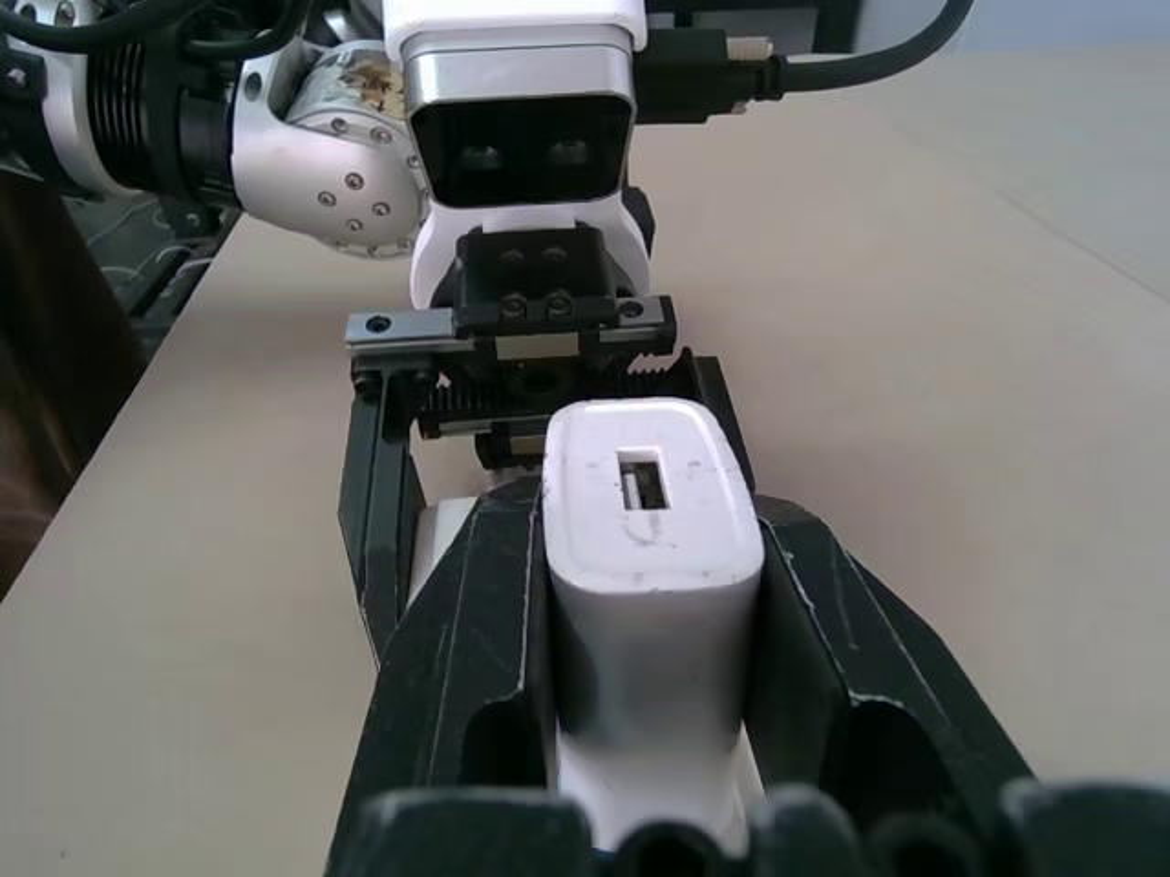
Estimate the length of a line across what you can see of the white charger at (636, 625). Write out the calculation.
Real size ≈ 1.9 cm
Endpoints: (558, 625), (750, 625)
Apparent size = 750 - 558 = 192 px
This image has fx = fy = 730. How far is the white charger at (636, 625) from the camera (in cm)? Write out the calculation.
Depth = focal length * real size / apparent size = 730 * 1.9 / 192 = 7.2 cm
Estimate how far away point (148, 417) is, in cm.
24.8
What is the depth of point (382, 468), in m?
0.146
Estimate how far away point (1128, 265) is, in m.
0.333
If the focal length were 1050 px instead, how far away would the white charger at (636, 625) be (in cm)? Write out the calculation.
Depth = focal length * real size / apparent size = 1050 * 1.9 / 192 = 10.4 cm
